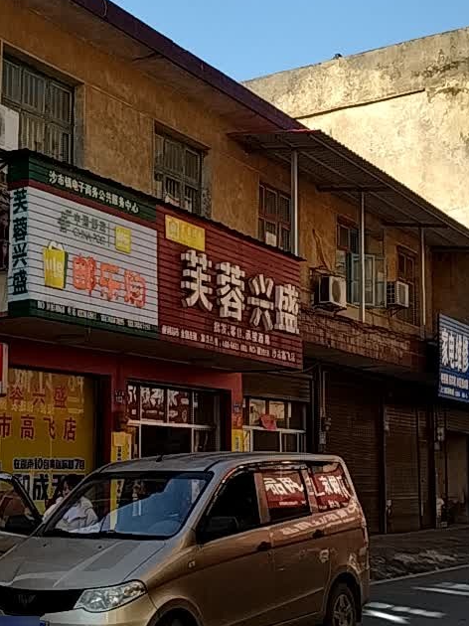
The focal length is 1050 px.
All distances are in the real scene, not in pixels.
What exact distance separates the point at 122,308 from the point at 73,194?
1693 millimetres

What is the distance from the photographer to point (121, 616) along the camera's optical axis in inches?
269

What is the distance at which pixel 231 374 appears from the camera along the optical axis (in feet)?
63.4

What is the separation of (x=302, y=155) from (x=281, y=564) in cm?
1309

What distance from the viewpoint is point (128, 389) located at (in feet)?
54.4

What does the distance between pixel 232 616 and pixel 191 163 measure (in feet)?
39.4

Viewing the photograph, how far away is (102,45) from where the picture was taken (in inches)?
643

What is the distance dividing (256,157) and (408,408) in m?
10.3

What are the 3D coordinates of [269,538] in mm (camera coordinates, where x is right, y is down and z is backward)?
(285, 1843, -8630)

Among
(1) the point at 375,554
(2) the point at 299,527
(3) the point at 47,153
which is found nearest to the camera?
(2) the point at 299,527

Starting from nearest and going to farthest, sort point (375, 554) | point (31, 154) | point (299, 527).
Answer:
point (299, 527), point (31, 154), point (375, 554)

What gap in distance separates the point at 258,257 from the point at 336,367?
7.09m

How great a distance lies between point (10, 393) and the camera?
46.9 feet

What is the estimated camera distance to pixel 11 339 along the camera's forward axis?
1406 cm

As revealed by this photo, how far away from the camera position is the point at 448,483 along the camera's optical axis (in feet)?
101

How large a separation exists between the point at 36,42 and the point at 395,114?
19832mm

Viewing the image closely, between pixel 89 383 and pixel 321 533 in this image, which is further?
pixel 89 383

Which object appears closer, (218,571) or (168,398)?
(218,571)

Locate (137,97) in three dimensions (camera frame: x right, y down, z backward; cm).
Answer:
(-159, -352, -1729)

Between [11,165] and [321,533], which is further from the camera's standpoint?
[11,165]

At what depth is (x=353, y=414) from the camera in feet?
83.2

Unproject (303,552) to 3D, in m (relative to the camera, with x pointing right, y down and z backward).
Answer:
(0.59, 2.07, -9.10)

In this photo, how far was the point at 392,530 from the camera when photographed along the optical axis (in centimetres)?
2651
